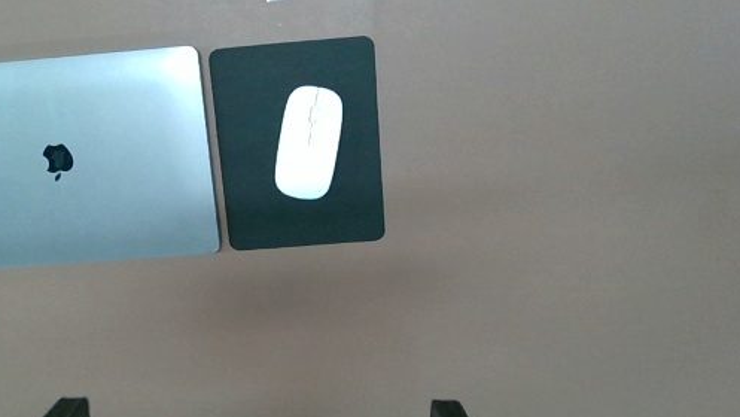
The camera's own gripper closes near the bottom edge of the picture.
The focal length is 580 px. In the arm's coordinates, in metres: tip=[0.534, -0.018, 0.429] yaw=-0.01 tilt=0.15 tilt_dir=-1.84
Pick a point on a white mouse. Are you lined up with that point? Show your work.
White mouse: pixel (308, 145)
Where the gripper would land: (304, 158)
Gap right in the image ≈ 0.005 m
Gap up in the image ≈ 0.013 m
Image right, in the arm's axes = (cos(yaw), sin(yaw)) = (cos(-0.01), sin(-0.01)) = (1.000, -0.010)
Image up, in the arm's axes = (-sin(yaw), cos(yaw)) = (0.010, 1.000)
Move = gap right × image right + gap up × image up = 0.005 × (1.000, -0.010) + 0.013 × (0.010, 1.000) = (0.005, 0.013) m
Goal = tip + move = (0.534, -0.018) + (0.005, 0.013) = (0.539, -0.005) m
Distance to move = √(0.005² + 0.013²) = 0.014 m
Lined up (within 0.02 m)? 0.014 < 0.02, so yes
